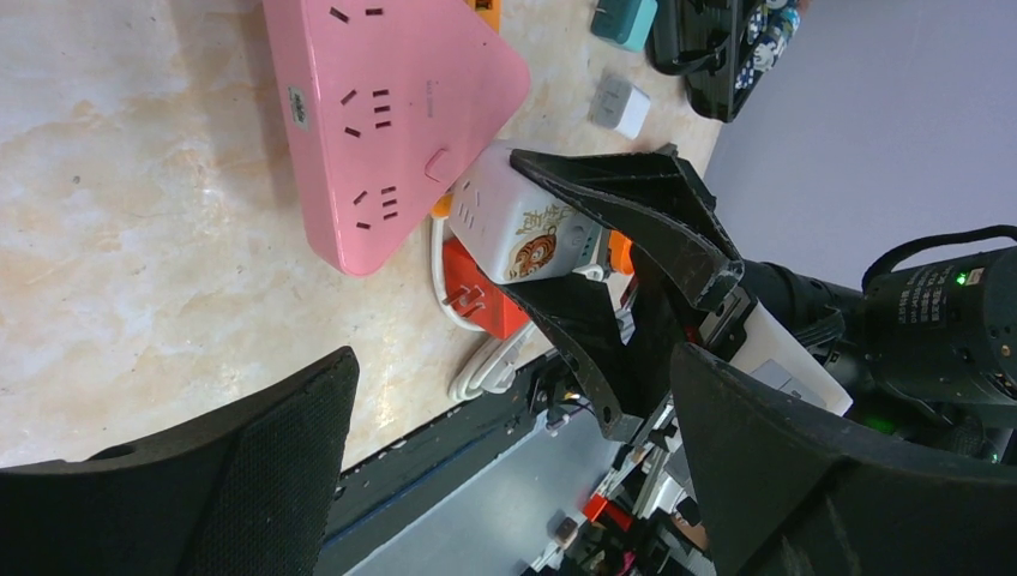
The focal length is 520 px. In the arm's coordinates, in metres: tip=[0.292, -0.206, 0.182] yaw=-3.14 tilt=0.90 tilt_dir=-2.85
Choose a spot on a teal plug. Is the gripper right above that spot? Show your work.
Teal plug: at (612, 24)
Spot straight below the gripper: (232, 189)
Offset right in the picture ≈ 0.287 m
Offset up in the picture ≈ 0.034 m
Picture right, in the arm's axes = (cos(yaw), sin(yaw)) = (cos(-3.14), sin(-3.14)) = (-1.000, -0.002)
Picture up, in the arm's axes = (-sin(yaw), cos(yaw)) = (0.002, -1.000)
Move = offset right · picture right + offset up · picture up = 0.287 · (-1.000, -0.002) + 0.034 · (0.002, -1.000) = (-0.287, -0.035) m
New position = tip + move = (0.292, -0.206) + (-0.287, -0.035) = (0.005, -0.241) m
Length of the move = √((-0.287)² + (-0.035)²) = 0.289 m
Lined up (within 0.02 m)? 0.289 ≥ 0.02, so no
